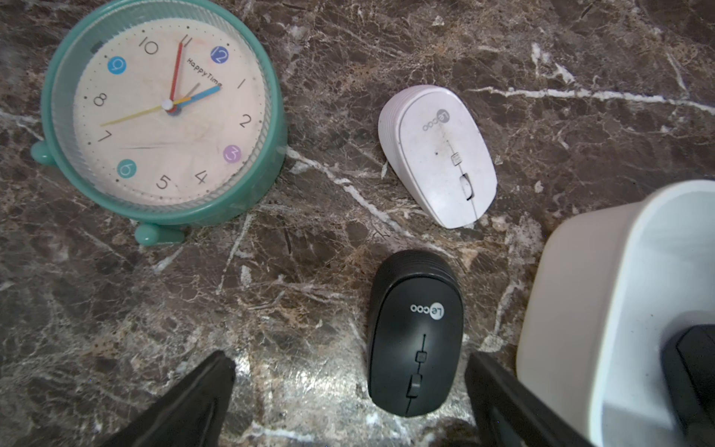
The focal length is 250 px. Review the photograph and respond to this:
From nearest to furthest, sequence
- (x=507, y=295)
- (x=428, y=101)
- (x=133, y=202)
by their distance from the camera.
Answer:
(x=133, y=202), (x=428, y=101), (x=507, y=295)

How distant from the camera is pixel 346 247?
0.177 meters

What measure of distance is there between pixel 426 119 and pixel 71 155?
0.198 meters

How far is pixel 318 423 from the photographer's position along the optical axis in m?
0.165

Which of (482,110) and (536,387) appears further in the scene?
(482,110)

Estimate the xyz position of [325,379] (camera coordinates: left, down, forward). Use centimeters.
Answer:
(1.6, 9.9, 16.8)

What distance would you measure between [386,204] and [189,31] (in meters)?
0.159

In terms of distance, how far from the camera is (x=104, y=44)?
0.146 m

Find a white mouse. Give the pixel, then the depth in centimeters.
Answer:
[439, 155], 15.8 centimeters

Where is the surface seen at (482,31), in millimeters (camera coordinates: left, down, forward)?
(-108, -144, 202)

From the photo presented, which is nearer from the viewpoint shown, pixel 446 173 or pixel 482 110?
pixel 446 173

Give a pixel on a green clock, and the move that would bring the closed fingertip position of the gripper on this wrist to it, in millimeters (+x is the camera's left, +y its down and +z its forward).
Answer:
(162, 113), offset (108, -110, 50)

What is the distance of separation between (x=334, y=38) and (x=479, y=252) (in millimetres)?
186

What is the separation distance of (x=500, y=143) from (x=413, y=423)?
20.1 centimetres

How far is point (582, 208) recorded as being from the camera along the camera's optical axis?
0.195 m

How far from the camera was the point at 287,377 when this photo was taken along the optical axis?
0.545 feet

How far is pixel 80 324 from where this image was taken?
0.519 feet

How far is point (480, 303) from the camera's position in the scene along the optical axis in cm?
18.2

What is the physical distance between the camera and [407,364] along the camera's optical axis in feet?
0.485
